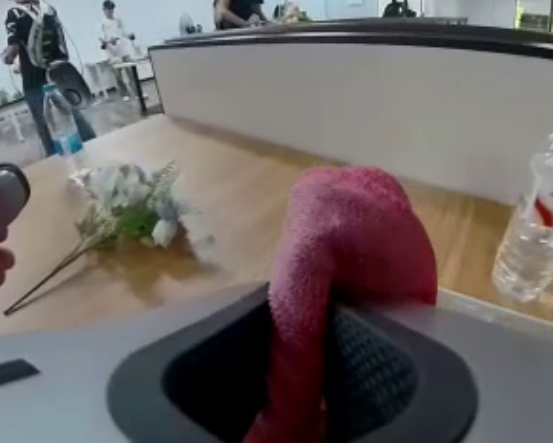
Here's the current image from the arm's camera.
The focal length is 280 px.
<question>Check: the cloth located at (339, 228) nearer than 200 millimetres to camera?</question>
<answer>Yes</answer>
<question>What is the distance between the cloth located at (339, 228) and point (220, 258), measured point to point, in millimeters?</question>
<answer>Taking depth into account, the cloth located at (339, 228) and point (220, 258) are 317 millimetres apart.</answer>
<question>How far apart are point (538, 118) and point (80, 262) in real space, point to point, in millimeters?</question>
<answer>The direct distance between point (538, 118) and point (80, 262) works out to 684 millimetres.</answer>
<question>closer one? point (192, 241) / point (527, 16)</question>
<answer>Comparing point (192, 241) with point (527, 16), the nearer to the camera is point (192, 241).</answer>
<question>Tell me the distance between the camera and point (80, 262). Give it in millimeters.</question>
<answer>The depth of point (80, 262) is 407 millimetres.</answer>
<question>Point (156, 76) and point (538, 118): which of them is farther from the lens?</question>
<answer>Of the pair point (156, 76) and point (538, 118), the one farther out is point (156, 76).</answer>
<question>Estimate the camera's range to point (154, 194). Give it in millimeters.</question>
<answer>Relative to the camera, point (154, 194) sits at a depth of 397 millimetres.</answer>
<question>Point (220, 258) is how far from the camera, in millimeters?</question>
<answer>The camera depth at point (220, 258) is 395 millimetres.</answer>
